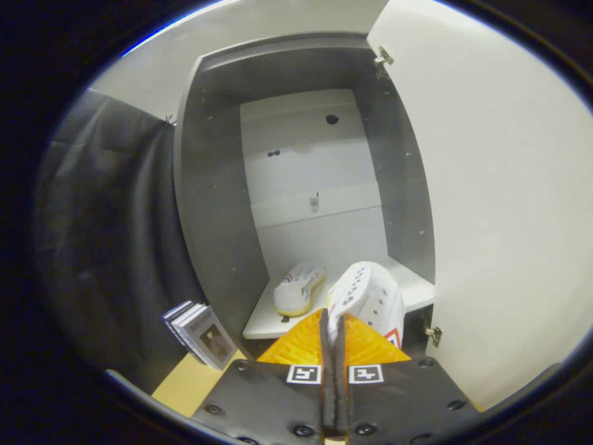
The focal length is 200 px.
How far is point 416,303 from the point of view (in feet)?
0.834

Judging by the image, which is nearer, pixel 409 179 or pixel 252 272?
pixel 409 179

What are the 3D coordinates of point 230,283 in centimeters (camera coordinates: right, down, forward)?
(-11.0, 11.0, 30.1)

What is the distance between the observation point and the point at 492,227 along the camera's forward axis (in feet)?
0.449

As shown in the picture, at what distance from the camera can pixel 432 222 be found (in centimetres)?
27.0

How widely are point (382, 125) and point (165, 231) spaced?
876 millimetres

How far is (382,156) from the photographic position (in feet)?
1.388

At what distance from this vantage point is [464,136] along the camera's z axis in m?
0.146

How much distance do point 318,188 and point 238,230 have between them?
0.796 ft

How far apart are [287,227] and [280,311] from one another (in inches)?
10.90

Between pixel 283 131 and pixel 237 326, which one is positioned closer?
pixel 237 326

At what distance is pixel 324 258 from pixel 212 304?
36.4cm

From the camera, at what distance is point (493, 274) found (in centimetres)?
13.4

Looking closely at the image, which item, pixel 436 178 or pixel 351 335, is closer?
pixel 351 335

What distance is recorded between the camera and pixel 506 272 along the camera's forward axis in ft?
0.374

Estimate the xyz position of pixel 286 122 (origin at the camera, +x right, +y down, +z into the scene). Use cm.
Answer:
(-4.0, -32.3, 50.8)

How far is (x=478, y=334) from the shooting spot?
14.0 cm
